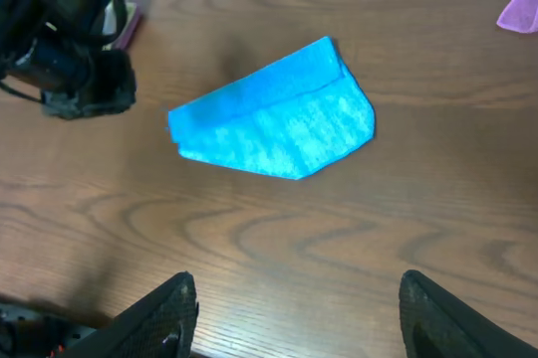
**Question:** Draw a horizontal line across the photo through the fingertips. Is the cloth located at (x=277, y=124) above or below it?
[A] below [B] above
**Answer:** [B]

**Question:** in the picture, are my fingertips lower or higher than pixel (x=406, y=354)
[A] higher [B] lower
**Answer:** [A]

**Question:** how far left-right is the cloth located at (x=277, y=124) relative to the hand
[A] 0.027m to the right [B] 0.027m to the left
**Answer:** [B]

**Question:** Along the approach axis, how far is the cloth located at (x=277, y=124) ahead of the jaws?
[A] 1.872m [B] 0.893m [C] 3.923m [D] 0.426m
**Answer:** [D]

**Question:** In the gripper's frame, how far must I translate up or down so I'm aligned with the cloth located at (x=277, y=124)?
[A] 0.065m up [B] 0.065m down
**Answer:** [B]

